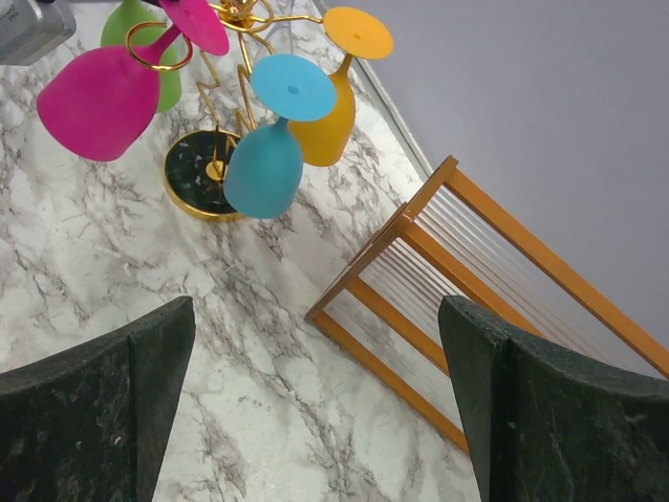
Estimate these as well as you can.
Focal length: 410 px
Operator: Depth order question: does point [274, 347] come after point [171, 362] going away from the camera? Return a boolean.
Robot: true
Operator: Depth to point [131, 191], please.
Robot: 59.1 cm
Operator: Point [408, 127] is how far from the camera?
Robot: 83.7 cm
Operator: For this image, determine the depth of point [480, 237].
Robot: 38.3 cm
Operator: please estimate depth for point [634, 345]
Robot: 38.4 cm
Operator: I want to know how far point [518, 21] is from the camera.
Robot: 58.5 cm
